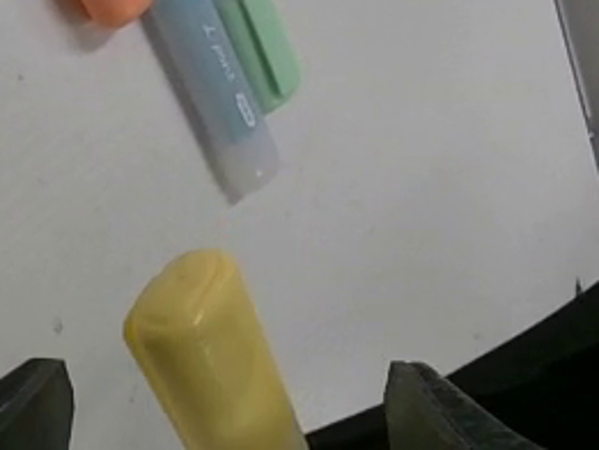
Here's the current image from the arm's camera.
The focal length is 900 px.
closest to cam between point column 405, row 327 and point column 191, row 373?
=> Point column 191, row 373 is the nearer one.
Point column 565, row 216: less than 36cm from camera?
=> Nope.
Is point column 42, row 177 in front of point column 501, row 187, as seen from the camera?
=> Yep.
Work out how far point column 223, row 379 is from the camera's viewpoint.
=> Looks like 14.9cm.
